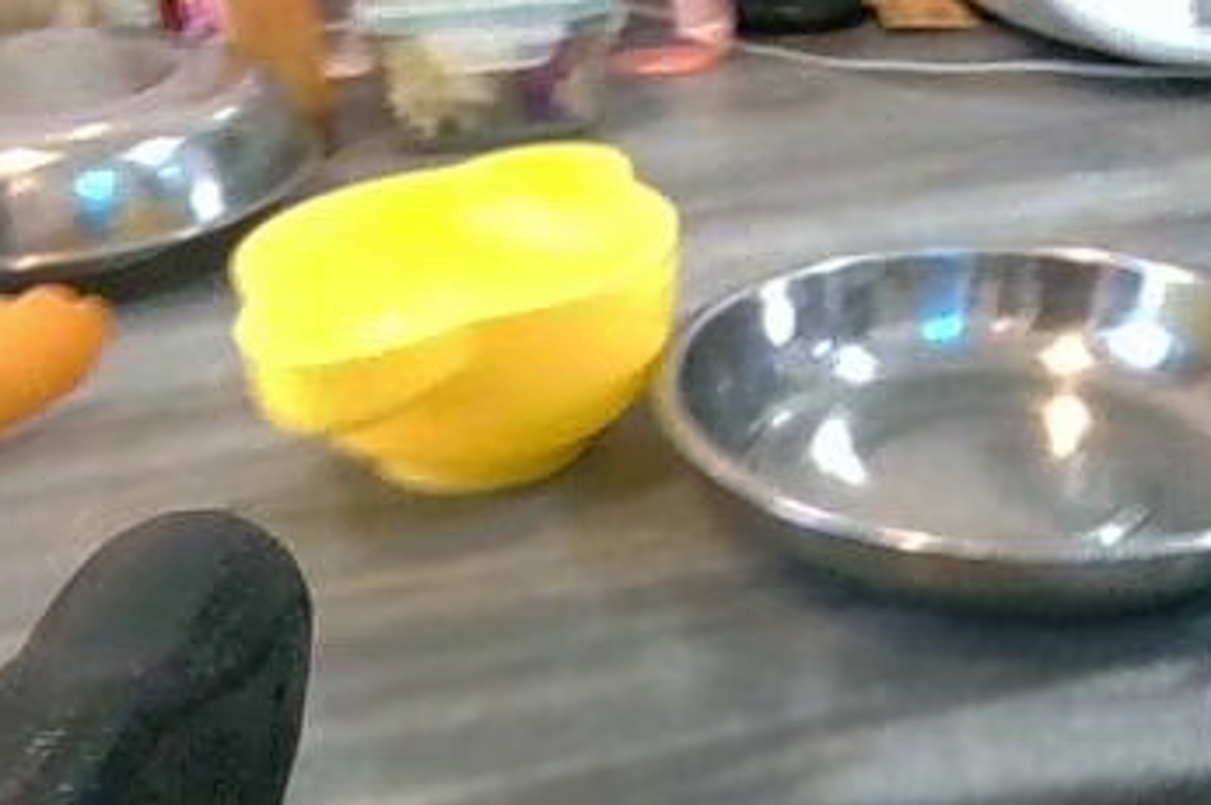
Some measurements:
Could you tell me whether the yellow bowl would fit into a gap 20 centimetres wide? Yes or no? yes
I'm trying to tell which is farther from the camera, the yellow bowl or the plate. Farther: the plate
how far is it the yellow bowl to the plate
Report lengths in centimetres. I get 14.5 centimetres.
